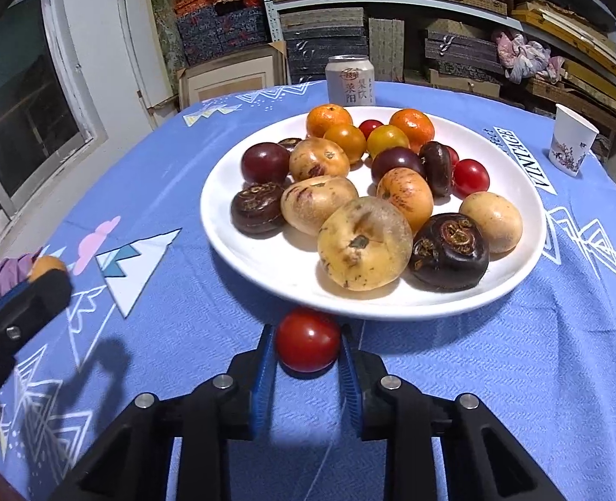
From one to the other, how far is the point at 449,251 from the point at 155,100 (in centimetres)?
161.9

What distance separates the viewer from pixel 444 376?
108 mm

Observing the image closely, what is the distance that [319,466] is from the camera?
0.089 m

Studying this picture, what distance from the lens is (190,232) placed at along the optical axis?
20.9cm

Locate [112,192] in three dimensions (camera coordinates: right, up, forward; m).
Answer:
(-0.282, 0.089, 0.301)

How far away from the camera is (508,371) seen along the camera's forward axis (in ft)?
0.328

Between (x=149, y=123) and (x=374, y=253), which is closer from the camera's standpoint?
(x=374, y=253)

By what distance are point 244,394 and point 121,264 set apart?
199 millimetres

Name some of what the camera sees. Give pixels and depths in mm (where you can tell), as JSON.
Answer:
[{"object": "white plate", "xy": [229, 239]}, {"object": "red cherry tomato", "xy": [308, 345], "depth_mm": 108}]

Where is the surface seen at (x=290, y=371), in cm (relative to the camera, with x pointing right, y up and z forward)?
(-0.9, -6.1, 12.3)

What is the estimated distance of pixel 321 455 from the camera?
0.304ft

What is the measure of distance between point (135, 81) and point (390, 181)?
5.021ft

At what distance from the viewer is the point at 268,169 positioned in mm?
190

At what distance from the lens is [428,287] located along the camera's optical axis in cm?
13.1

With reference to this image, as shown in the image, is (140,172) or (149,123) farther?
(149,123)

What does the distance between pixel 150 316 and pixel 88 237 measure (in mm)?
189

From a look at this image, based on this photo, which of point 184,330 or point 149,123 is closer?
point 184,330

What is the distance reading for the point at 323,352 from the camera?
10.9 centimetres
